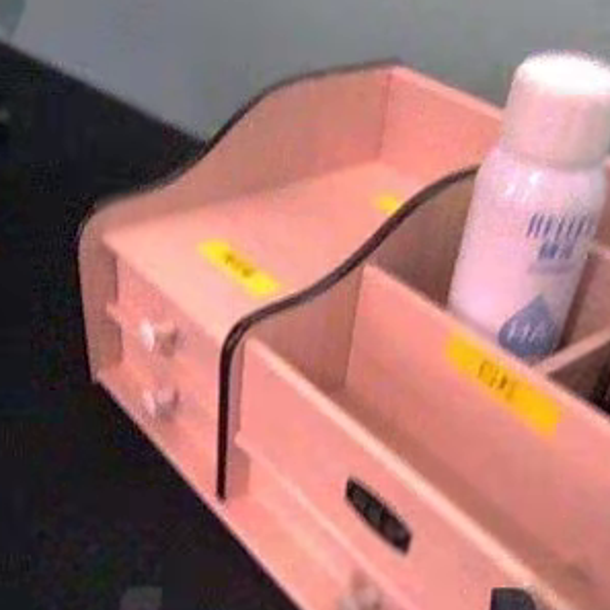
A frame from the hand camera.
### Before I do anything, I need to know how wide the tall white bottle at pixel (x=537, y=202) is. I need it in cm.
Something like 4.1 cm.

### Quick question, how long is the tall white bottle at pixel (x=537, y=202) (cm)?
Somewhere around 9.8 cm.

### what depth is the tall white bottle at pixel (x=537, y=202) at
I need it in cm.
The depth is 26.2 cm.

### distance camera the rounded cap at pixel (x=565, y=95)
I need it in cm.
The depth is 24.5 cm.

